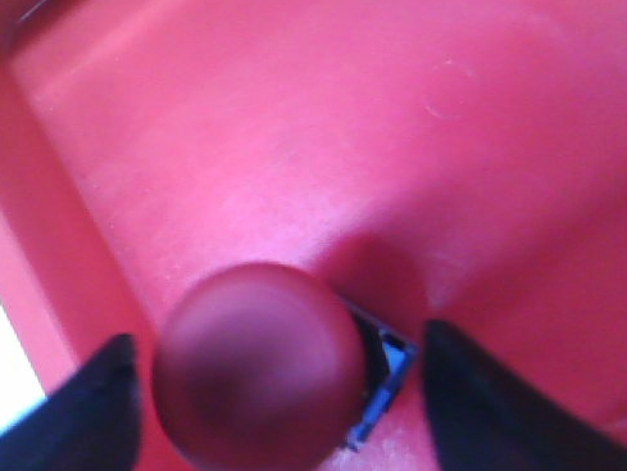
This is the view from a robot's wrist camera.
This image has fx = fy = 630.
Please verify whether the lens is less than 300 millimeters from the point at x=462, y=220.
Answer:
Yes.
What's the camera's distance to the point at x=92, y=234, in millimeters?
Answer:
198 millimeters.
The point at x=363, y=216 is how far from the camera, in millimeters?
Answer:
183 millimeters.
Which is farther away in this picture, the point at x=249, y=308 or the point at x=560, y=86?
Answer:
The point at x=560, y=86.
